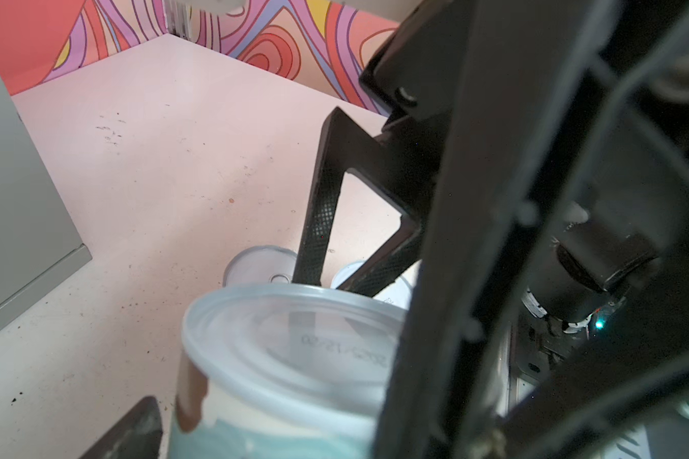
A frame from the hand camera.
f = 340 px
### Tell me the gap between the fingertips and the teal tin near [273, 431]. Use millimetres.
46 mm

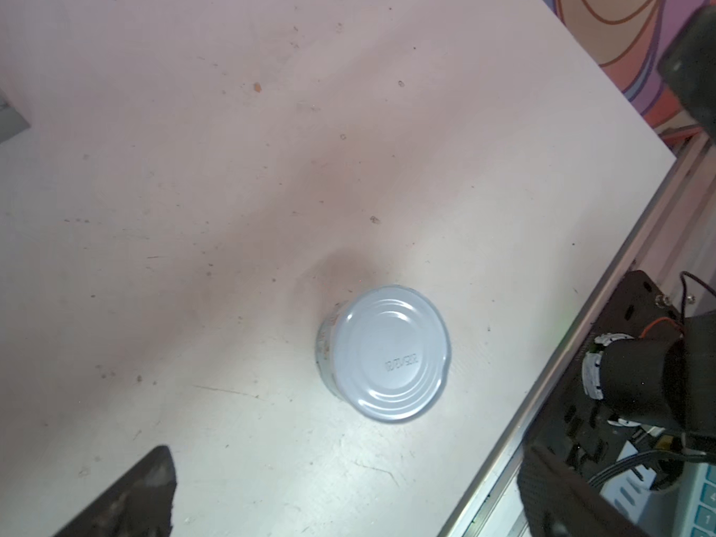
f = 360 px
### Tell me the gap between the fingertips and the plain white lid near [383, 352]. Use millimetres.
116 mm

